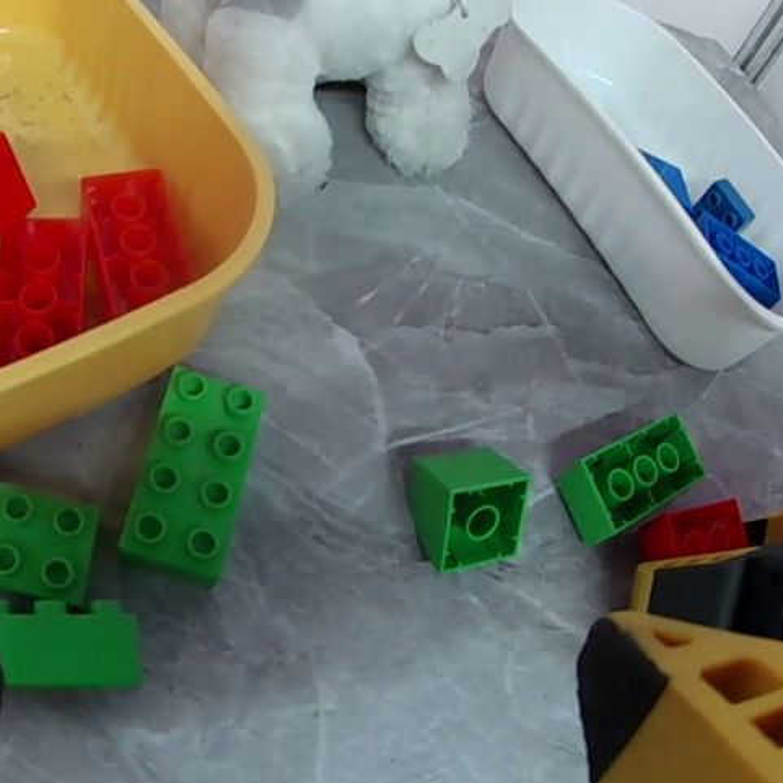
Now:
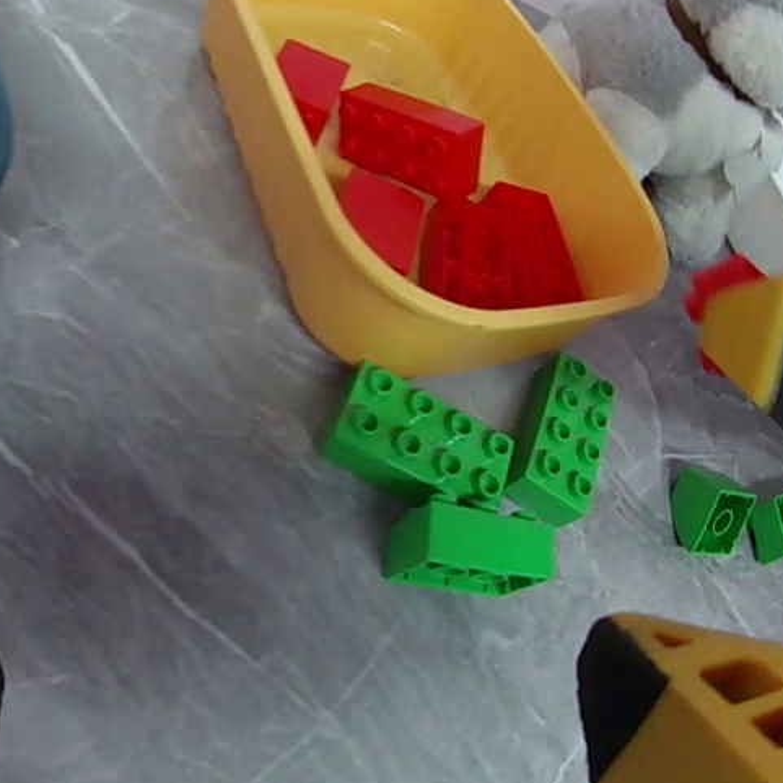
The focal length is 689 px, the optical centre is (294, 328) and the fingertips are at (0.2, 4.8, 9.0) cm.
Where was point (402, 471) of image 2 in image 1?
out of view
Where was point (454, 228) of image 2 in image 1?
[13, 262]
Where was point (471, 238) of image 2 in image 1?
[35, 266]
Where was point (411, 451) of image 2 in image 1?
out of view
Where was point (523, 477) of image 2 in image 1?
[118, 549]
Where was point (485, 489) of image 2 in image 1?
[51, 580]
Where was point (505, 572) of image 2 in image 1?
[74, 682]
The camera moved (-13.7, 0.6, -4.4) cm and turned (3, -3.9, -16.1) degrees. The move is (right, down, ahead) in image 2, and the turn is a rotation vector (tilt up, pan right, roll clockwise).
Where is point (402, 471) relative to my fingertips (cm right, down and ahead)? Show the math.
Same point in image 1: out of view, so can't triangulate
Depth by eye ≈ 21.6 cm
Right of the camera ≈ 3.5 cm
Down from the camera ≈ 4.6 cm
From the fingertips = (right, down, depth) − fingertips = (3.5, 4.6, 21.6) − (0.2, 4.8, 9.0) = (3.3, -0.2, 12.6) cm
Between the fingers? no
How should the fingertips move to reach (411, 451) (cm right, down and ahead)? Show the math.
Same point in image 1: out of view, so can't triangulate
Depth by eye ≈ 21.6 cm
Right of the camera = (x − centre x) × depth / focal length = (411 − 294) × 21.6 / 689 = 3.7 cm
Down from the camera = (y − centre y) × depth / focal length = (451 − 328) × 21.6 / 689 = 3.9 cm
From the fingertips = (right, down, depth) − fingertips = (3.7, 3.9, 21.6) − (0.2, 4.8, 9.0) = (3.5, -0.9, 12.6) cm
Between the fingers? no
